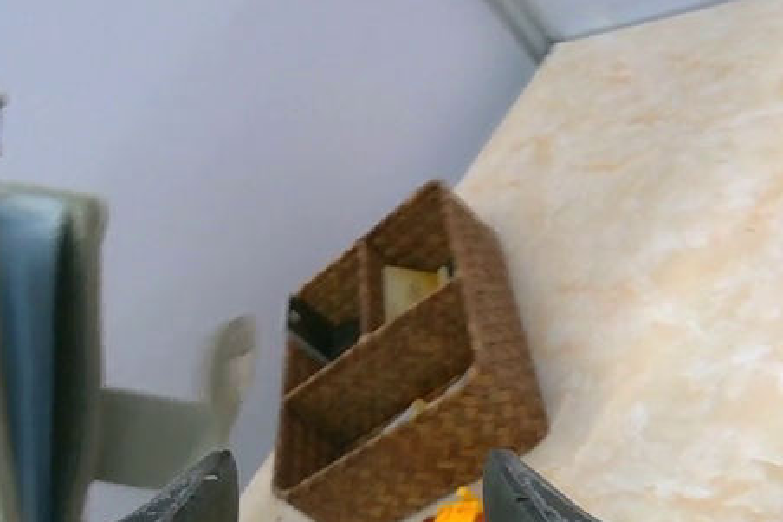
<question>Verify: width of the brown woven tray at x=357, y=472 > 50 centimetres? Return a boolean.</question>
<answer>False</answer>
